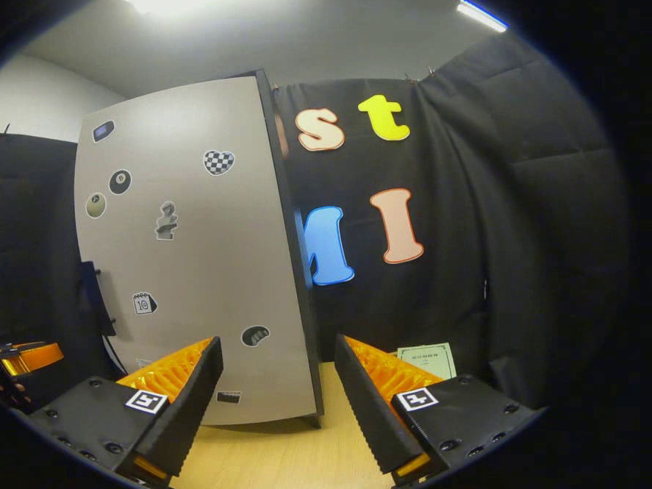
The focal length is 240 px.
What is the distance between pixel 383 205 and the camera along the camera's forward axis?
626mm

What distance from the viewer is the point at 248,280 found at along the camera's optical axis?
0.242 metres

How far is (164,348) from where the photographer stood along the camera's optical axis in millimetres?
219

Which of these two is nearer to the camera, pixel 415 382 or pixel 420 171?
pixel 415 382

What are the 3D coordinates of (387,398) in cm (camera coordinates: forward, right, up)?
(7.6, 3.0, -7.2)

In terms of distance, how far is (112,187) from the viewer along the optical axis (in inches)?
7.59

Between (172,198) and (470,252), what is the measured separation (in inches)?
32.20

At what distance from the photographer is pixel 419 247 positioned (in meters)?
0.656

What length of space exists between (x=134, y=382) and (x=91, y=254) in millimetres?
258

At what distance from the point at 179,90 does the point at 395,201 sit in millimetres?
586

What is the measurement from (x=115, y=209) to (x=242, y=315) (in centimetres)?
22.0

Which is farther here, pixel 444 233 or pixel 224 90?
pixel 444 233

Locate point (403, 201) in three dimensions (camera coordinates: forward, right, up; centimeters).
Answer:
(64.1, 22.6, 13.5)

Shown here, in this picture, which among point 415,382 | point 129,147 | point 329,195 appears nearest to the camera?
point 415,382

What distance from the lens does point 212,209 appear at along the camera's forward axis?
0.752 feet

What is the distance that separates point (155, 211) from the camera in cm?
21.2

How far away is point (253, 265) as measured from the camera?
9.56 inches
